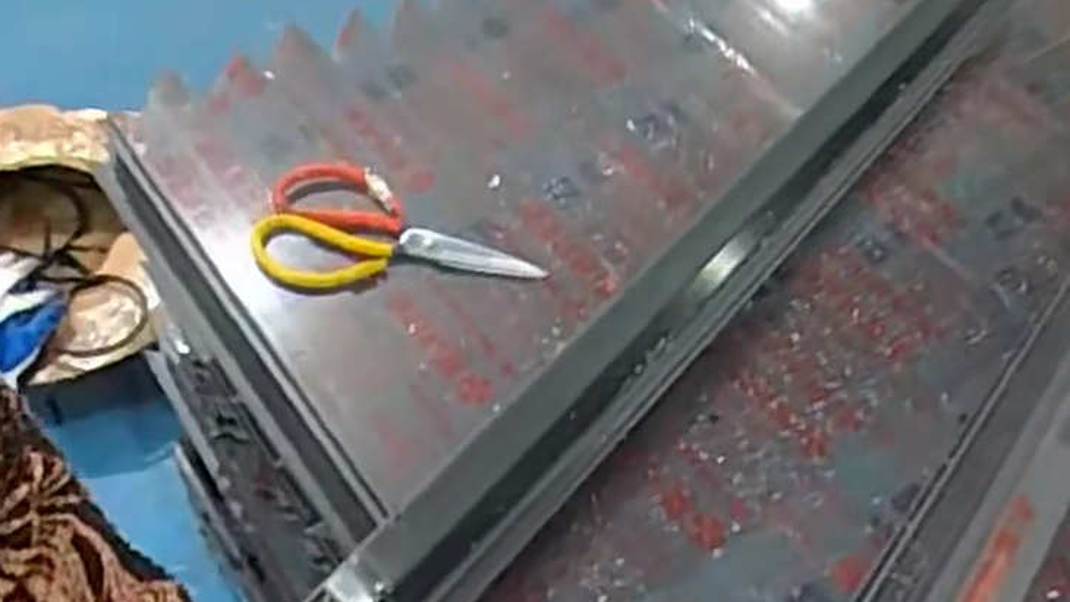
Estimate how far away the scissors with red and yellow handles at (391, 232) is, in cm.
81.1
